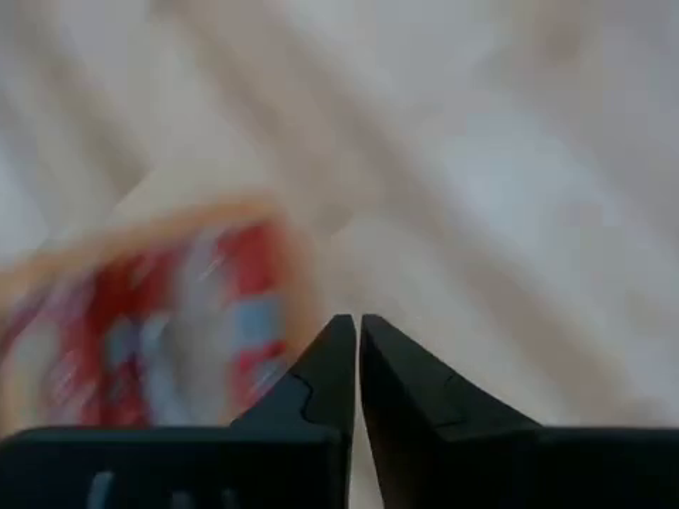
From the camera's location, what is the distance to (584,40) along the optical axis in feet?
0.988

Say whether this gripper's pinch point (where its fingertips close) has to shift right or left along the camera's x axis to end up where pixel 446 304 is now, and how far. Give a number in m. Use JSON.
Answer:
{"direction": "right", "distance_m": 0.064}

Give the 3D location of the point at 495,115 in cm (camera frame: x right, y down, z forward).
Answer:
(10.2, -9.2, 30.9)

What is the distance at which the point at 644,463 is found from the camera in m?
0.036

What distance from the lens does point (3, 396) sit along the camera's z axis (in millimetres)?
332

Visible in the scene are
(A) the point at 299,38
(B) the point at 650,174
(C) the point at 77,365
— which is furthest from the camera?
(A) the point at 299,38

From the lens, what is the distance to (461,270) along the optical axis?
30.2 centimetres

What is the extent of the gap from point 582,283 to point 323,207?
6.79 inches

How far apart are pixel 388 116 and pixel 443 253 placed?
105 millimetres

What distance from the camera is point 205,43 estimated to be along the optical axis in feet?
1.239

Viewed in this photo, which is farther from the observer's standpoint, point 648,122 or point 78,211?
point 78,211

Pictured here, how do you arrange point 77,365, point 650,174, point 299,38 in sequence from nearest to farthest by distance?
point 650,174, point 77,365, point 299,38

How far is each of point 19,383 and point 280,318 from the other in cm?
21.9

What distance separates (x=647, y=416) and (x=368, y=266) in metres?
0.181

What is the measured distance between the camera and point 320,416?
6.1 centimetres

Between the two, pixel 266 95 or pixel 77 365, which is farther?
pixel 266 95

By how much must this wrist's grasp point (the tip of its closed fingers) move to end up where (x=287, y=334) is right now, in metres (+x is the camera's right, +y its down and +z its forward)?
(-0.037, 0.031, 0.179)

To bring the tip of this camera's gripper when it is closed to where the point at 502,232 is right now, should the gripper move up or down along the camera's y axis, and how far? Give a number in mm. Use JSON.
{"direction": "up", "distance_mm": 33}

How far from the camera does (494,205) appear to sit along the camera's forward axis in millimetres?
302

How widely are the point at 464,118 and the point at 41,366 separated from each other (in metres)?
0.352

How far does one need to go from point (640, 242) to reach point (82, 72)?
1.519 feet

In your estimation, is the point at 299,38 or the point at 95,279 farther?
the point at 299,38

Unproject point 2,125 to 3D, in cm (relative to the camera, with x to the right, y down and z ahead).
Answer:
(-33.1, -12.7, 43.1)

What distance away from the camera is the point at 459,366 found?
294mm

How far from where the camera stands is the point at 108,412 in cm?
30.3

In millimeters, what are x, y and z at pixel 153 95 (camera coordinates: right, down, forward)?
(-160, -136, 386)

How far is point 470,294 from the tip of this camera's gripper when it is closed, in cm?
20.5
